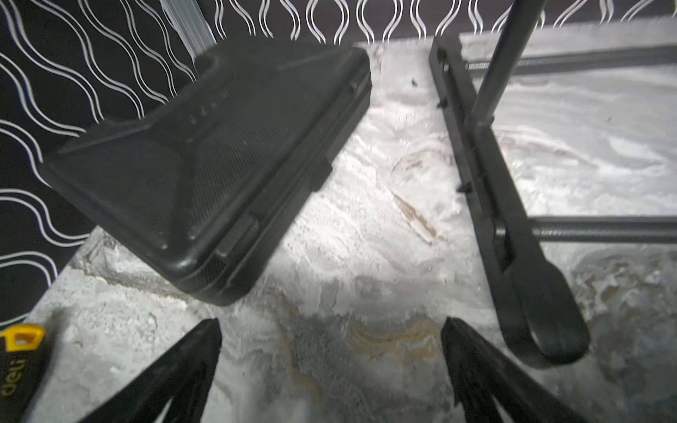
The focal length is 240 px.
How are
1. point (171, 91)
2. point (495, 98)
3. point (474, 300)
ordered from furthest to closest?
point (171, 91), point (495, 98), point (474, 300)

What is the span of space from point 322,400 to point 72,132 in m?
0.342

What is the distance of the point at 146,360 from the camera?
0.151 metres

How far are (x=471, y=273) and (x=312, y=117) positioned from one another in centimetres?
14.8

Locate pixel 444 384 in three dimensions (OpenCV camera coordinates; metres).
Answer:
(0.060, 0.093, 0.127)

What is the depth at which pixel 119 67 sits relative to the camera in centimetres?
29.2

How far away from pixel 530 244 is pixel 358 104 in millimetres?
160

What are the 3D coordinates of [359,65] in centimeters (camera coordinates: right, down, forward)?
(2.3, -11.1, 20.8)

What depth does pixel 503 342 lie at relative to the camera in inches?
5.26

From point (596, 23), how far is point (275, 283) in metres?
0.515

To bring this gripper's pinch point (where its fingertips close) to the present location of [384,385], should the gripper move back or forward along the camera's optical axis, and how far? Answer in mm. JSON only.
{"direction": "forward", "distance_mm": 34}

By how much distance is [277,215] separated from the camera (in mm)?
149

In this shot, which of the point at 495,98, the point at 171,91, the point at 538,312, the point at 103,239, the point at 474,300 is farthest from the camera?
the point at 171,91

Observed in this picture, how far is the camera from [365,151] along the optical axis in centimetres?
23.2

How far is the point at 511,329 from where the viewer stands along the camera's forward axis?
0.422ft

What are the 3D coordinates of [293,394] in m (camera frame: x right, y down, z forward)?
(-0.023, 0.102, 0.132)

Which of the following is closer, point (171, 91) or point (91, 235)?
point (91, 235)

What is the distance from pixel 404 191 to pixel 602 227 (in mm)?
129

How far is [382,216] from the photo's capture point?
0.189 meters

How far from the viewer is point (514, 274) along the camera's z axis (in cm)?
13.2

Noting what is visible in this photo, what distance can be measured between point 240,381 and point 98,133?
0.203 m

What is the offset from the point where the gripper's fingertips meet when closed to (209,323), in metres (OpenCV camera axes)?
(-0.047, -0.007, -0.006)

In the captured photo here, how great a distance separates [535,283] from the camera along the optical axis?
12.8 centimetres

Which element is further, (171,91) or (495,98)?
(171,91)

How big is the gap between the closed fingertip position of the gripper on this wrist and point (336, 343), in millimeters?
57

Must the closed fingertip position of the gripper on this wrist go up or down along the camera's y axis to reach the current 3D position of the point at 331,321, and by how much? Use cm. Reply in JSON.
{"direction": "down", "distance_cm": 2.2}

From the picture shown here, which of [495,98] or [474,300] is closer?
[474,300]
